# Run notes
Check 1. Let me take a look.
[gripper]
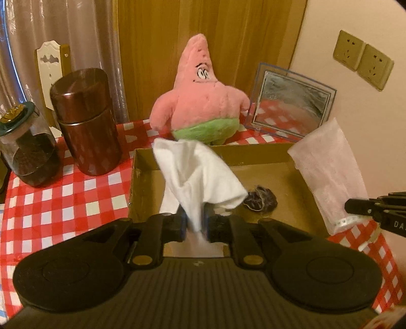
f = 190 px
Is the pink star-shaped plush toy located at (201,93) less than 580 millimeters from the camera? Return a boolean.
true
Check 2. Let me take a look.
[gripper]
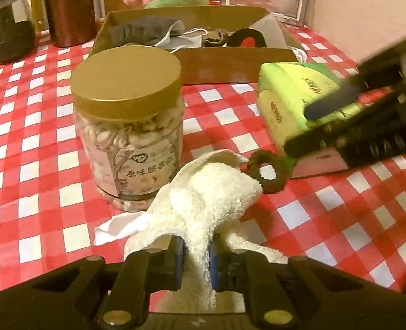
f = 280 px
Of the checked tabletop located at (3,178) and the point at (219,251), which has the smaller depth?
point at (219,251)
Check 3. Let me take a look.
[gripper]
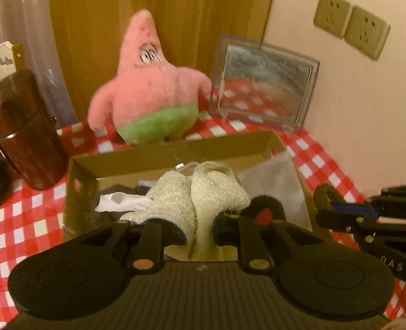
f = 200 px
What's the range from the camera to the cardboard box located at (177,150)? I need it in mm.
306
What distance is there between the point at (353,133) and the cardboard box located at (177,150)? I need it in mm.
369
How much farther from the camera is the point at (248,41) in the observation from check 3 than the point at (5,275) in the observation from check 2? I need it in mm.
118
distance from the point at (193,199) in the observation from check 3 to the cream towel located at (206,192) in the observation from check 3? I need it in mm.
11
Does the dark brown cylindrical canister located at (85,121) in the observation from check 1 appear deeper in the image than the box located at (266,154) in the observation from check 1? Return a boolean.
false
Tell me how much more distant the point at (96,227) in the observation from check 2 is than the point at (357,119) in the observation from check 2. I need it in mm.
117
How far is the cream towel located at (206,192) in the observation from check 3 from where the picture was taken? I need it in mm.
130
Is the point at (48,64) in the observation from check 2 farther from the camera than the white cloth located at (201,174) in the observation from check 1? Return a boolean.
true
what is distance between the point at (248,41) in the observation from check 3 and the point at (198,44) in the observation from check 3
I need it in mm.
125
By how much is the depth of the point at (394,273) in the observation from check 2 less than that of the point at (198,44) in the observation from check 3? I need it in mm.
170
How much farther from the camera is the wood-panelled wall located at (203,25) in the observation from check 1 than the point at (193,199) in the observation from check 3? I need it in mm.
223
